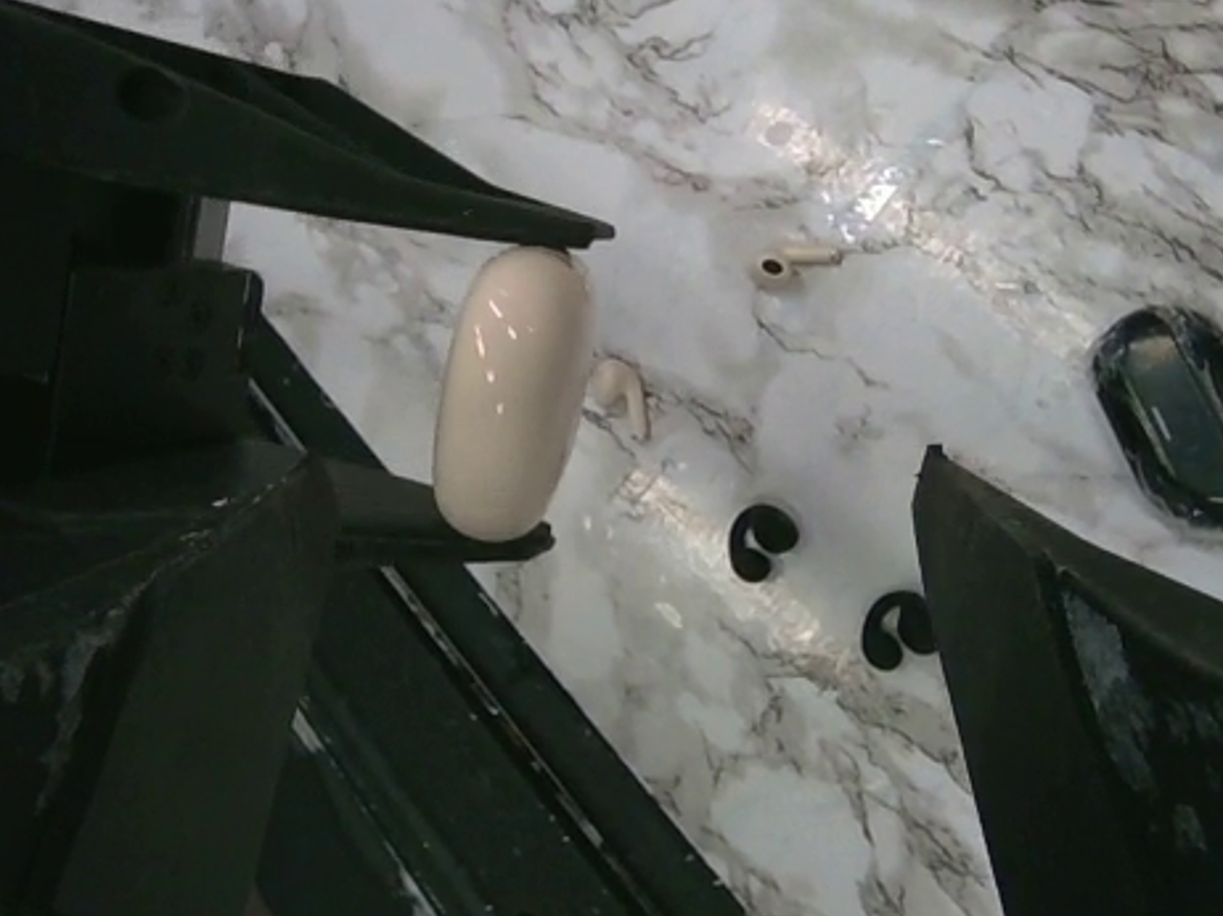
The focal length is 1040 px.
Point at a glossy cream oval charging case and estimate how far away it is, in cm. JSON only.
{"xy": [517, 366], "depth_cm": 17.4}
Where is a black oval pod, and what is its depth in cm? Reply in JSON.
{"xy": [1200, 438], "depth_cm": 28.5}
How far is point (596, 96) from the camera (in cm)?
41.8
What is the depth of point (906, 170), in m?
0.360
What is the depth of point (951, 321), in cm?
34.5
